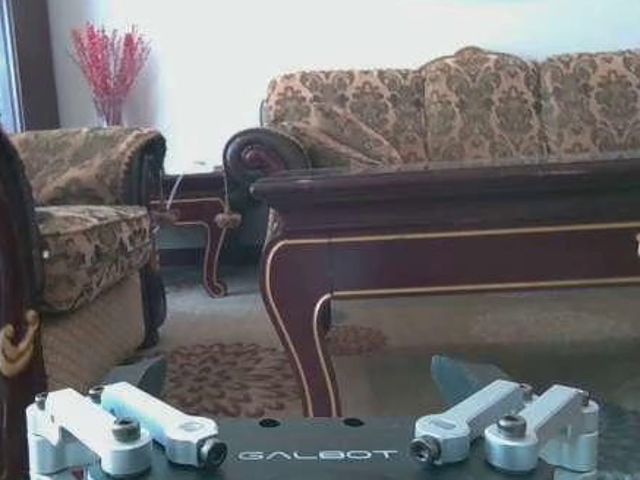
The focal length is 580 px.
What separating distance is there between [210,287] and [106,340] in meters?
1.008

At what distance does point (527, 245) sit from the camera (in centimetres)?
97.9

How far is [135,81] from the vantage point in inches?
118.71

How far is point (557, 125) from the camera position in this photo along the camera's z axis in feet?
8.976

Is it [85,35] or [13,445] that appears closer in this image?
[13,445]

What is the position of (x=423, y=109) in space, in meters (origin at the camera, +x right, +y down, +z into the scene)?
(0.484, -0.618, 2.768)

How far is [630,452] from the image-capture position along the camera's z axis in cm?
105.9

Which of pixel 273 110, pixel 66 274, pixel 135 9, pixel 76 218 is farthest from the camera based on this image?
pixel 135 9

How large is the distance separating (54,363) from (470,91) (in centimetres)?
227.3

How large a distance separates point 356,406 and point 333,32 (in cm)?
224.4

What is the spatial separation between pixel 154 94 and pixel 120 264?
6.576 feet

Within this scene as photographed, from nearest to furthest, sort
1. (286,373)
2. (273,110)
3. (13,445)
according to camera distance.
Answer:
(13,445)
(286,373)
(273,110)

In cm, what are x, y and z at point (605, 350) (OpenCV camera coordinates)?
(74.3, 28.9, 157.3)

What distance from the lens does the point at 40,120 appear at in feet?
9.094

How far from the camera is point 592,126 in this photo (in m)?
2.714

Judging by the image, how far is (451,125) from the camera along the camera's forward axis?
2.741 metres

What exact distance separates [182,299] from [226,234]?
1.056ft

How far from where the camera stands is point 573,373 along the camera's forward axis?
1421 millimetres

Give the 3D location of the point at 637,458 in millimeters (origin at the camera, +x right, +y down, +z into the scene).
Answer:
(542, 376, 1037)

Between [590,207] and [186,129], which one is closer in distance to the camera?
[590,207]

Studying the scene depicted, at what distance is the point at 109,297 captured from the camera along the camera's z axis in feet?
4.457

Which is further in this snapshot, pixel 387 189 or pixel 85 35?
pixel 85 35

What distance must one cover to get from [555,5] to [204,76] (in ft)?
5.992
